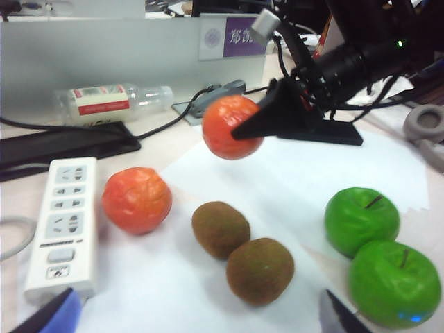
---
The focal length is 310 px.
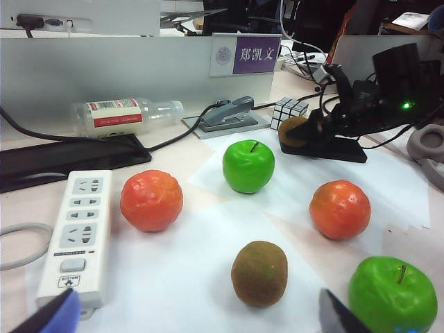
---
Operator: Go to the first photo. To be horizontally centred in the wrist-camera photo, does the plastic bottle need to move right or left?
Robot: right
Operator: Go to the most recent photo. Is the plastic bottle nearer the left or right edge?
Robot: left
